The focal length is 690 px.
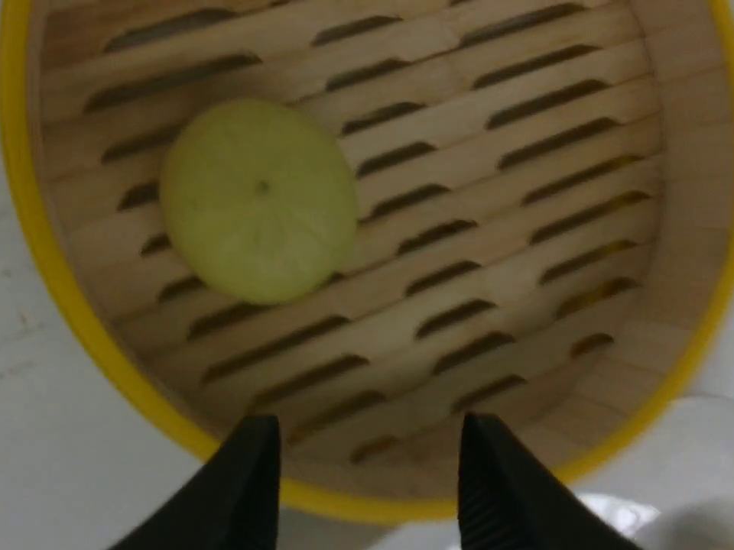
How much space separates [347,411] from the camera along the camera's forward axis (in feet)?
0.745

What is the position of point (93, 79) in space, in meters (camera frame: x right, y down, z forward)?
(-0.078, -0.056, 0.195)

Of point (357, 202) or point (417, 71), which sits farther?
point (417, 71)

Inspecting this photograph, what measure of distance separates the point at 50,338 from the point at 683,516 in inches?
9.96

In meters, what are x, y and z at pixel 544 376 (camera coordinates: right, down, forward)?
(0.062, 0.036, 0.245)

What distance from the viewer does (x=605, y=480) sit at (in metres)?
0.275

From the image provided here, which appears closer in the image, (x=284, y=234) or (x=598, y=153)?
(x=284, y=234)

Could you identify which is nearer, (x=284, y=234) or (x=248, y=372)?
(x=284, y=234)

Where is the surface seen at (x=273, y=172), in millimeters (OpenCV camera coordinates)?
(-25, -28, 185)

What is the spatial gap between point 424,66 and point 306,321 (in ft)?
0.305

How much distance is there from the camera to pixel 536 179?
24.3 centimetres

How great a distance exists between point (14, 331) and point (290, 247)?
10.4 cm

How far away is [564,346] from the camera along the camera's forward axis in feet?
0.807

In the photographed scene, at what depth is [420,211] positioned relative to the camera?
22.9 cm

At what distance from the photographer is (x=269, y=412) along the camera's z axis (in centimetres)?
21.9

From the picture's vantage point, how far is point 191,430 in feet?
0.573

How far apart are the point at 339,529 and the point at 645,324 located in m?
0.130

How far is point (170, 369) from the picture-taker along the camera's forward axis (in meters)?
0.201

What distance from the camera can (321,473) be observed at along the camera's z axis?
0.670ft

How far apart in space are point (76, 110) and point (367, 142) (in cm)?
8.7

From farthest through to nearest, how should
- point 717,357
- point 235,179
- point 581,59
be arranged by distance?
point 717,357
point 581,59
point 235,179

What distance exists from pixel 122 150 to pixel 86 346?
0.064 m

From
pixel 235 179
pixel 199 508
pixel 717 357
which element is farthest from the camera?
pixel 717 357
